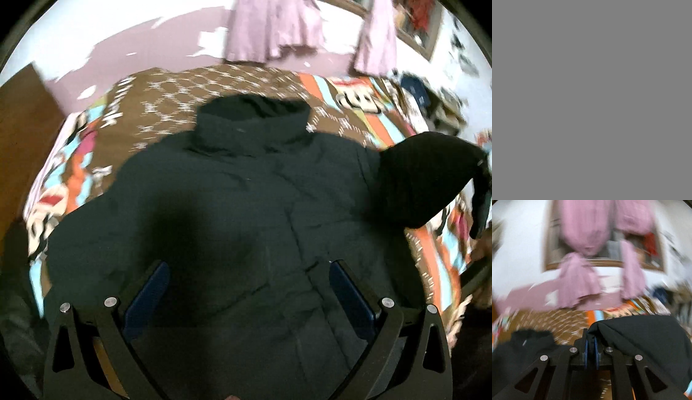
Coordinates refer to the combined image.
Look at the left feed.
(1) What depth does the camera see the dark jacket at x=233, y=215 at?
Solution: About 273 millimeters from the camera.
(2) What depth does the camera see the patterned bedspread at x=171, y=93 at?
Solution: About 501 millimeters from the camera.
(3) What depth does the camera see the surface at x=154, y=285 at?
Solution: About 88 millimeters from the camera.
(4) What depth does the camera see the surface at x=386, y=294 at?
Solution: About 212 millimeters from the camera.
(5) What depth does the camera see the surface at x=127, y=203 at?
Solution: About 244 millimeters from the camera.
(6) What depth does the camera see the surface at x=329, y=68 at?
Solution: About 801 millimeters from the camera.
